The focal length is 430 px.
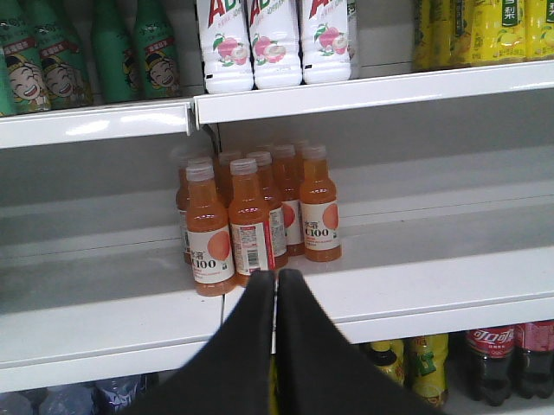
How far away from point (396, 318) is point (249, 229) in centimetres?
23.6

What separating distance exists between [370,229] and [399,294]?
0.260 m

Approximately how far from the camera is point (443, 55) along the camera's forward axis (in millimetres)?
691

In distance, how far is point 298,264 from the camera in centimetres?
72.8

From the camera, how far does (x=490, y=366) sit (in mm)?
755

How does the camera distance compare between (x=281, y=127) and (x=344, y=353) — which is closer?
(x=344, y=353)

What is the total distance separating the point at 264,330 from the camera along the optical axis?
0.085 meters

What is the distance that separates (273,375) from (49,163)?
832 mm

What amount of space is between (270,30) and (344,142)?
1.174 feet

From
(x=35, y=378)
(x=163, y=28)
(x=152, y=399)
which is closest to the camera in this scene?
(x=152, y=399)

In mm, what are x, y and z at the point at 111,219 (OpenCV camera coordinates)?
(-321, 48, 850)

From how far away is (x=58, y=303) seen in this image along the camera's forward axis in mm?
679

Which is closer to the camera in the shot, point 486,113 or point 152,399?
point 152,399

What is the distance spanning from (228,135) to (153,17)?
0.797ft

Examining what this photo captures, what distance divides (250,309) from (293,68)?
0.499 metres

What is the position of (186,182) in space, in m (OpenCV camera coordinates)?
(-0.150, -0.021, 0.731)

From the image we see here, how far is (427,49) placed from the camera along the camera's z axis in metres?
0.745

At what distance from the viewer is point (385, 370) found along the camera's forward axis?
25.95 inches

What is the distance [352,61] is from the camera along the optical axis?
2.347 feet

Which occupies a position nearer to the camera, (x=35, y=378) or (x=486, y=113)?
(x=35, y=378)

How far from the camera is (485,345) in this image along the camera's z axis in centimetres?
74.6

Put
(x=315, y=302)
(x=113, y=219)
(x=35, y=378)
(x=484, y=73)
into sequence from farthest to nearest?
1. (x=113, y=219)
2. (x=35, y=378)
3. (x=484, y=73)
4. (x=315, y=302)

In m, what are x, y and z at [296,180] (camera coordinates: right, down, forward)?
(0.038, -0.026, 0.745)
